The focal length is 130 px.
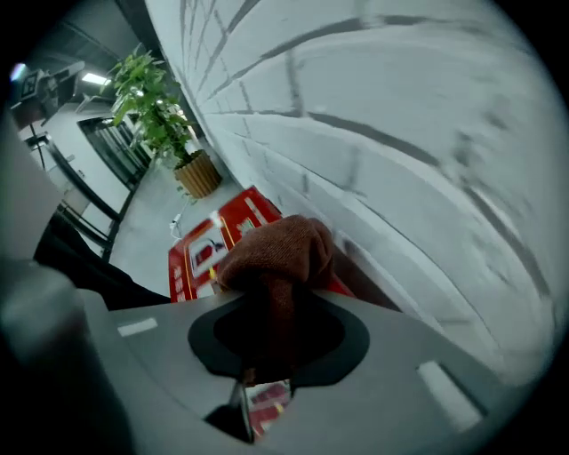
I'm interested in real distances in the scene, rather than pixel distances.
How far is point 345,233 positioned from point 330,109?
0.139 m

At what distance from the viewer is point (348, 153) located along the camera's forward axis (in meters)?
0.093

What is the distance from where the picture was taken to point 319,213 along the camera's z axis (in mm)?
200

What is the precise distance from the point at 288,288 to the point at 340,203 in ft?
0.339

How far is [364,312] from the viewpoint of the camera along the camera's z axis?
0.204 ft

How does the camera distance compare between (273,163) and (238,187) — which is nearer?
(273,163)

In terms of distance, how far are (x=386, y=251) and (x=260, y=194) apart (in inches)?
6.82

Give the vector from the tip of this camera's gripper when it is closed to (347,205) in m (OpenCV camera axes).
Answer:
(0.073, -0.073, 0.027)

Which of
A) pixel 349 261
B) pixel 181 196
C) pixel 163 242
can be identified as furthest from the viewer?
pixel 181 196

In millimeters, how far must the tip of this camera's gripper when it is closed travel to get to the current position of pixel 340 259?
160

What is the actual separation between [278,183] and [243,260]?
0.221m

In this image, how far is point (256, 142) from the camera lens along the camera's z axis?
0.243 metres

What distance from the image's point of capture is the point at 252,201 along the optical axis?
0.188 m

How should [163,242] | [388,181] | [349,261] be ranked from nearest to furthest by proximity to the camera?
1. [388,181]
2. [349,261]
3. [163,242]

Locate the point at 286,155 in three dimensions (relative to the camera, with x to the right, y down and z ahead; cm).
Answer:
(0.3, -9.9, 17.9)

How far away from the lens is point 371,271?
158 millimetres

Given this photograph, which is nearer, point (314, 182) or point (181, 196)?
point (314, 182)

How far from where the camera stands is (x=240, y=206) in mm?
189

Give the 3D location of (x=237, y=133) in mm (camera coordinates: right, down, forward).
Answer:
(-128, -251, 316)

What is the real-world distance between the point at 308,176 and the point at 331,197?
4.2cm

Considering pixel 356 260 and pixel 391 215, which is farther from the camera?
pixel 356 260

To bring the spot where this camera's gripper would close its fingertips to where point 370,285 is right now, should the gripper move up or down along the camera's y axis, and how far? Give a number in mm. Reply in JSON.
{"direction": "down", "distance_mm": 42}

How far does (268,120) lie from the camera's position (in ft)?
0.516

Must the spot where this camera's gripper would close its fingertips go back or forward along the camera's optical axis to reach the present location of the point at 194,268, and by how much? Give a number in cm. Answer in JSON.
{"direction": "forward", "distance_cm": 4.7}

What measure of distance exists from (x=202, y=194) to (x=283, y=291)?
143.8 cm

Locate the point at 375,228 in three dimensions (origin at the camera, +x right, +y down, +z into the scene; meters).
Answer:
(0.087, 0.004, 0.114)

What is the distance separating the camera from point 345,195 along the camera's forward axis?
12.6 centimetres
